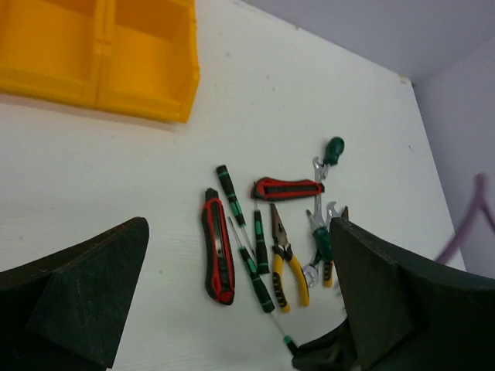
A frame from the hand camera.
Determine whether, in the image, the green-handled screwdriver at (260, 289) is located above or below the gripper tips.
In the image, the green-handled screwdriver at (260, 289) is below the gripper tips.
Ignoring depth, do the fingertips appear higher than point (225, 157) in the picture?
No.
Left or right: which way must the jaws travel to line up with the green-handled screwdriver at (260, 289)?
I'd say right.
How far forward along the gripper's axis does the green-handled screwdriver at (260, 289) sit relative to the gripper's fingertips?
Approx. 7.7 centimetres.
